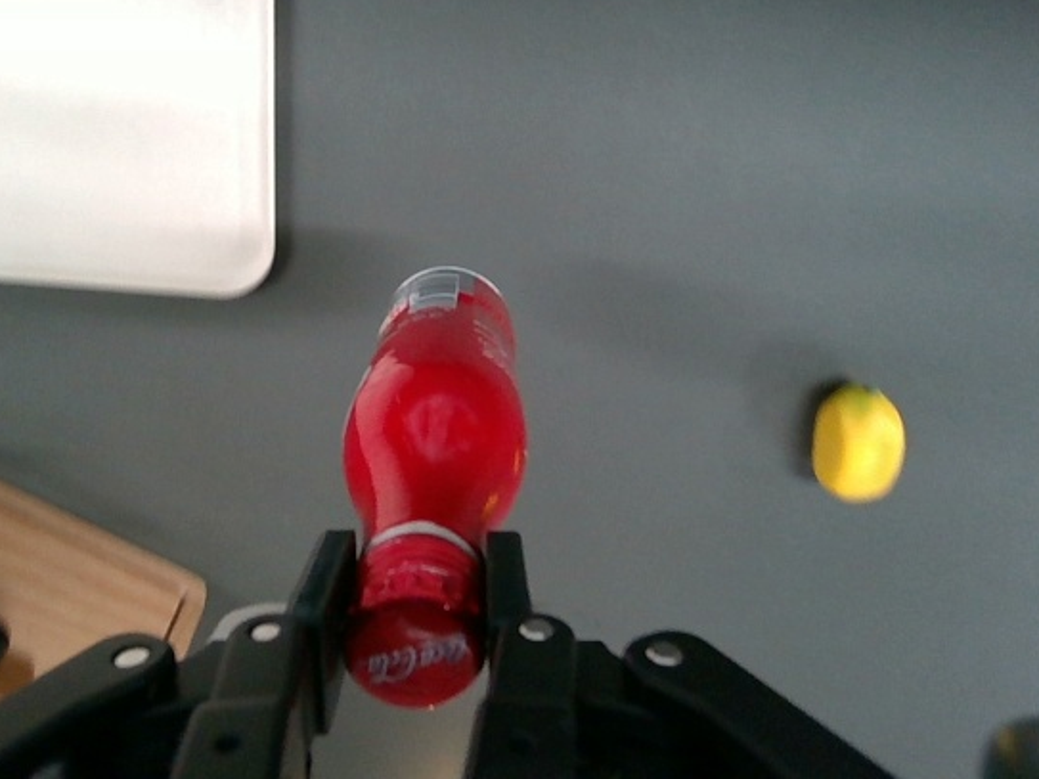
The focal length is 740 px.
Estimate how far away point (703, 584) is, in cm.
57.0
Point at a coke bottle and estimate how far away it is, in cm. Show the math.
Position in the image: (433, 435)
Edge pixels: (349, 488), (519, 488)
Span in the image = 519 - 349 = 170 px
Real span ≈ 4.3 cm
Distance from the camera = focal length × real span / span in the image = 740 × 4.3 / 170 = 18.7 cm
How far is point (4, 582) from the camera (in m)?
0.451
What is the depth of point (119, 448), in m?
0.502
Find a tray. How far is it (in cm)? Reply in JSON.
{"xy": [46, 71], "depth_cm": 40.3}
